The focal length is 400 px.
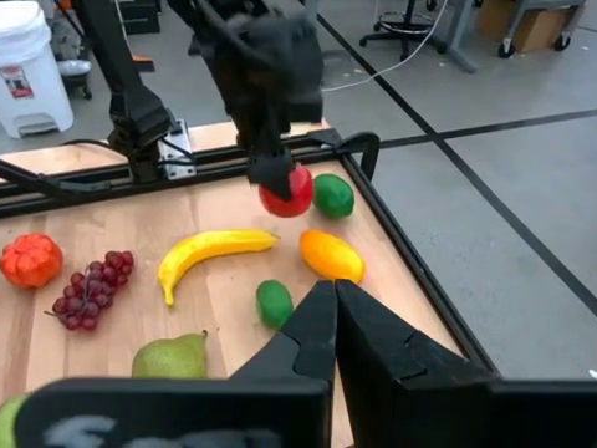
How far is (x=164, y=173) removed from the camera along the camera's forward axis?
718 millimetres

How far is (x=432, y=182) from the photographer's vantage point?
2095mm

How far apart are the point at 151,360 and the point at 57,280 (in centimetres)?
24.8

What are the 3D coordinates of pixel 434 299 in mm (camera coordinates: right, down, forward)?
(193, 107, 573)

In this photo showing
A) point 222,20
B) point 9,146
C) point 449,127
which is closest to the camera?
point 222,20

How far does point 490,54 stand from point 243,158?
10.537 feet

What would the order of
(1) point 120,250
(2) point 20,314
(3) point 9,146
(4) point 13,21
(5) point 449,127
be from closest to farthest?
1. (2) point 20,314
2. (1) point 120,250
3. (4) point 13,21
4. (3) point 9,146
5. (5) point 449,127

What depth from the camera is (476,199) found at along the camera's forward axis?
2.014 meters

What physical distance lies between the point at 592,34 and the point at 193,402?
4765mm

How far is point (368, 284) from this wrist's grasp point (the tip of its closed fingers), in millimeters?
502

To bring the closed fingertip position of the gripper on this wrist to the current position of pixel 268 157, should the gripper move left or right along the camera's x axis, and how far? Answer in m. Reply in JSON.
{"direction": "left", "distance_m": 0.043}

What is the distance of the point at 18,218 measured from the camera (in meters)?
0.654

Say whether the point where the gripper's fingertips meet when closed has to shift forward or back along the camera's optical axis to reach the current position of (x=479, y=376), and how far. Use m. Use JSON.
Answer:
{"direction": "back", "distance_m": 0.051}

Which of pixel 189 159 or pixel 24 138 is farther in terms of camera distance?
pixel 24 138

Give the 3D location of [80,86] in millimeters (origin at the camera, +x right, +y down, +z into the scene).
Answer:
(-1358, -854, 2464)

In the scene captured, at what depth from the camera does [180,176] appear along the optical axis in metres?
0.720

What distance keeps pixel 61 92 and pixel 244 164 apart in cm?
194.4

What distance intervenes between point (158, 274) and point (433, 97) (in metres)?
2.577

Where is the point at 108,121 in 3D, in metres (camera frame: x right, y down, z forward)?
(-1.114, -0.601, 2.332)

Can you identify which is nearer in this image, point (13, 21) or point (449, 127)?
point (13, 21)

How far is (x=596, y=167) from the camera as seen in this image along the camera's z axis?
7.410 feet

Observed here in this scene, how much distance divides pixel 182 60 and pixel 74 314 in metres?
2.739

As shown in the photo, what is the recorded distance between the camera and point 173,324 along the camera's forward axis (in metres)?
0.537

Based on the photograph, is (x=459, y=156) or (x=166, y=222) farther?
(x=459, y=156)

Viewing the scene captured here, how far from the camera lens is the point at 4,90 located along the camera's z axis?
1944 millimetres

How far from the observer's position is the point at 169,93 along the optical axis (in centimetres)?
254.2

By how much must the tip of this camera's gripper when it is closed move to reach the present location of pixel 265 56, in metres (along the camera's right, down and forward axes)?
(-0.041, -0.181, 0.279)
